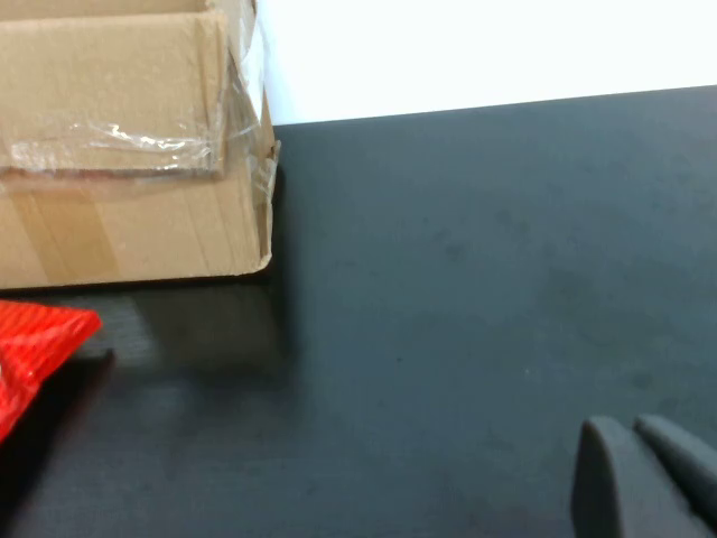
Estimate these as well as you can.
Question: Of the spot at x=603, y=482 and the spot at x=269, y=358, which one is farther from the camera?
Answer: spot at x=269, y=358

Question: Which is nearest the camera out of the spot at x=371, y=498 and the spot at x=258, y=312?
Answer: spot at x=371, y=498

Question: Please give distance of the spot at x=269, y=358 from the spot at x=662, y=277. Give it in cm. Just the number.
Answer: 27.2

Question: Is the spot at x=385, y=124 farther from the camera than the spot at x=179, y=315? Return a boolean.
Answer: true

Question: What distance is the spot at x=662, y=277 from the camera at? Give it in cm. Just the number.
Answer: 46.9

Question: Give an estimate of the distance between the spot at x=603, y=482 and the spot at x=179, y=315. Give it in cm. Just the number.
Answer: 39.1

Question: What is the true 3D distance from the spot at x=258, y=312 to the spot at x=385, y=124? Give it in cm. Just the number.
Answer: 25.9

